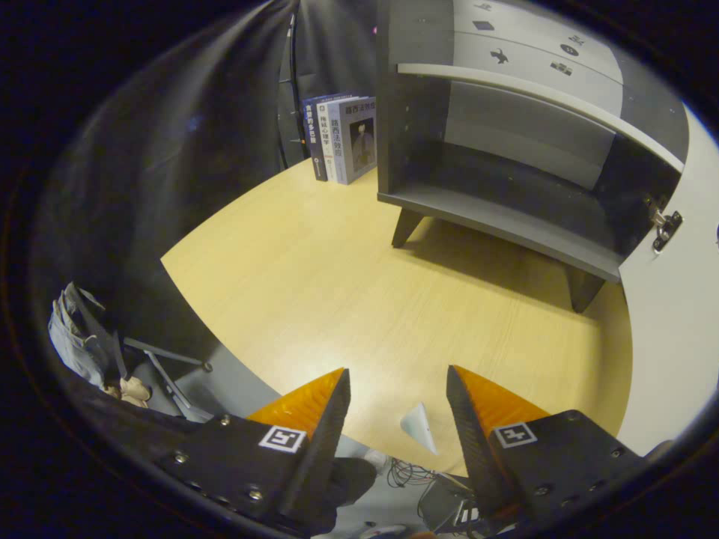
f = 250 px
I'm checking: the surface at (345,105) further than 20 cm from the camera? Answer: yes
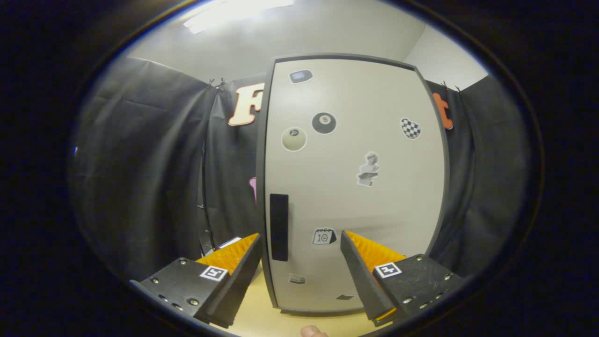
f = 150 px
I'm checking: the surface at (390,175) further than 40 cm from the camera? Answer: no
